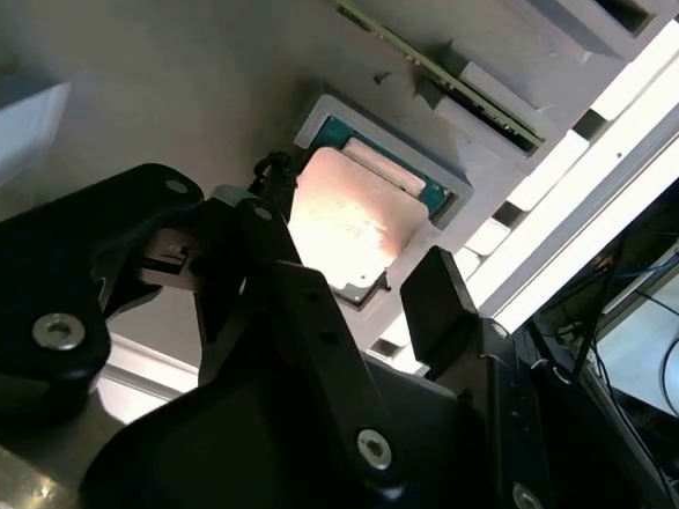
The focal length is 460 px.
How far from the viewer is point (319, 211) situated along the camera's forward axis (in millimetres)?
146

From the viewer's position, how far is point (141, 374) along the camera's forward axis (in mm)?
216

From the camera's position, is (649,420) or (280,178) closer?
(280,178)

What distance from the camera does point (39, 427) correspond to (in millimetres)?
60

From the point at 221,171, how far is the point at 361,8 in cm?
6.7

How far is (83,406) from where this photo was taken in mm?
65

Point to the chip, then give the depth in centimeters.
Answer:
(351, 223), 14.9 centimeters

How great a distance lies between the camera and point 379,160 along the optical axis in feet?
0.46

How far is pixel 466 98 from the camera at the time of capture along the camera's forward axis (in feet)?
0.40

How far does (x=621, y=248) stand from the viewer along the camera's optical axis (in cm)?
103.1

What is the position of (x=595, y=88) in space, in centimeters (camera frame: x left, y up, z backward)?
(-7.9, 5.1, -14.2)

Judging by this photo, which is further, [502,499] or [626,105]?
[626,105]

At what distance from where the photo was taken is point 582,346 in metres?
0.95

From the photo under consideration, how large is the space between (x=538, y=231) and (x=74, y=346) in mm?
164

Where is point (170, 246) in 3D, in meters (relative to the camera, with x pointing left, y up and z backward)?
(0.038, 0.002, -0.101)

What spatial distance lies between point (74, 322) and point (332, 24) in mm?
107

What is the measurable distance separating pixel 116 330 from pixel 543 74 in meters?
0.19

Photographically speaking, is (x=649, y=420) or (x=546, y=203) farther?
(x=649, y=420)
